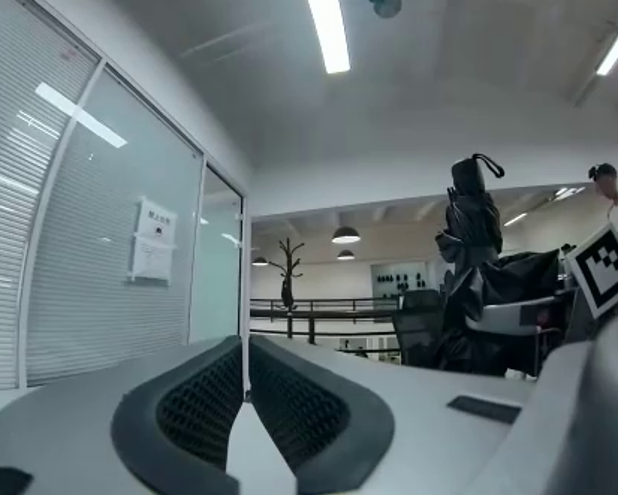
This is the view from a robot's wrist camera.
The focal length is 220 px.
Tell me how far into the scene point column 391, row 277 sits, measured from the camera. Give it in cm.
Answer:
Depth: 656.4cm.
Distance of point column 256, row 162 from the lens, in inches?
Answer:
About 102.8in.
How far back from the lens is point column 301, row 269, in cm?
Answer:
It's roughly 578.5cm from the lens.
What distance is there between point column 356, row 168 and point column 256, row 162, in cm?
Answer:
Approximately 119.8cm.
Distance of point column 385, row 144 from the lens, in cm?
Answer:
Roughly 246.1cm from the viewpoint.
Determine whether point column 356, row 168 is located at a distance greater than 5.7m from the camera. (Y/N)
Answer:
N
